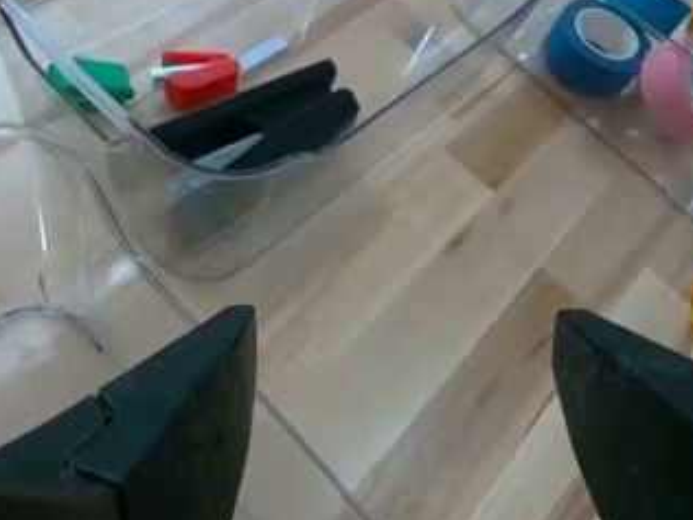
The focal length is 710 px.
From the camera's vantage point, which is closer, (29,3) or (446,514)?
(446,514)

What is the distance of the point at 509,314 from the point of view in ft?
1.20

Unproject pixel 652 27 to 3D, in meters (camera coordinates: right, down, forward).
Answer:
(0.194, -0.147, 0.442)

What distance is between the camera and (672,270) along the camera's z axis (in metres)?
0.41

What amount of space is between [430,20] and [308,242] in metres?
0.19

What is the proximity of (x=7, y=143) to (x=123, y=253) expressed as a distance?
0.08 meters

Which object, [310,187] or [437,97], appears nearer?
[310,187]

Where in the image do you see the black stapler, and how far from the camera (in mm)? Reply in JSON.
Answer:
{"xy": [264, 110], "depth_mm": 348}

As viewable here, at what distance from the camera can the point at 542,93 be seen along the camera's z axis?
1.465 feet

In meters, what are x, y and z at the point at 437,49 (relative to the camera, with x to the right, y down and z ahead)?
(0.057, -0.133, 0.442)

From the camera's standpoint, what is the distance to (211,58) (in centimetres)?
37.1

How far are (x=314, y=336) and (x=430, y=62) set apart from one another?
7.84 inches

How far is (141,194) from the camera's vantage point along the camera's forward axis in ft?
1.05

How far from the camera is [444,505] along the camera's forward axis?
31.3cm

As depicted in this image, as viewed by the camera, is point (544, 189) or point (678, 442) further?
point (544, 189)

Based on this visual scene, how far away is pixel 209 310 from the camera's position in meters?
0.33

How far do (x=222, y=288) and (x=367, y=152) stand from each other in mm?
115

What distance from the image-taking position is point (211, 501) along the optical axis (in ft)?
0.28
